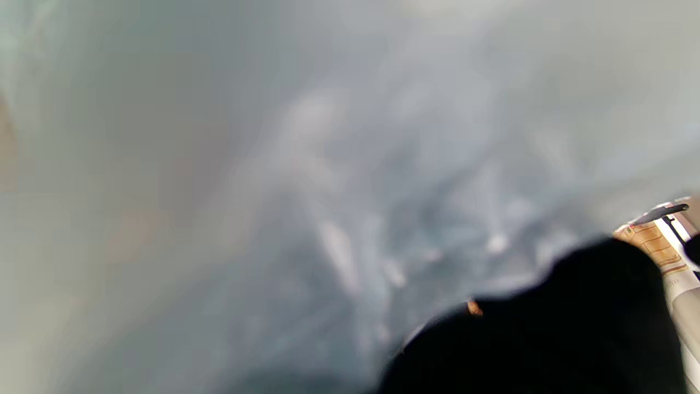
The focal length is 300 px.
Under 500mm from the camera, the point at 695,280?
No
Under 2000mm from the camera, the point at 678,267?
Yes
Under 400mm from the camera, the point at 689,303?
No
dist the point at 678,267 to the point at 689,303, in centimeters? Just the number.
8.3
